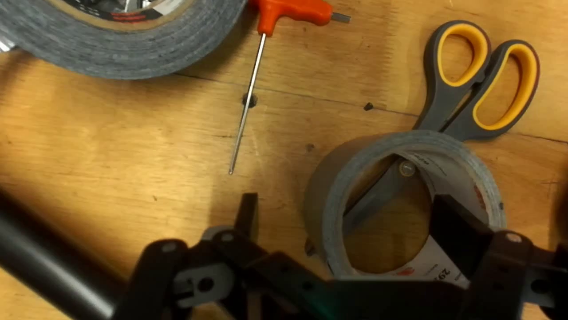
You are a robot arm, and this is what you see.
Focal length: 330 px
The scissors near [463, 125]: more than 0.5 m from the lens or not? Write 1 for yes and 0 for no.
Answer:
0
Compute the depth of the worktop near [155, 146] in camera coordinates. [metres] Tell me briefly.
Answer:
0.201 m.
Tell me how far into the scene the darker roll near [133, 62] sits, measured from the camera. [metres] Tell me briefly.
Answer:
About 0.156 m from the camera.
If I'm looking through this camera, how far away is the surface at [513, 271]? [metres] Tell me briefly.
Answer:
It's about 0.090 m away.
Which of the two, the surface at [407, 68] or the surface at [146, 29], is further from the camera? Tell me briefly.
Answer:
That's the surface at [407, 68].
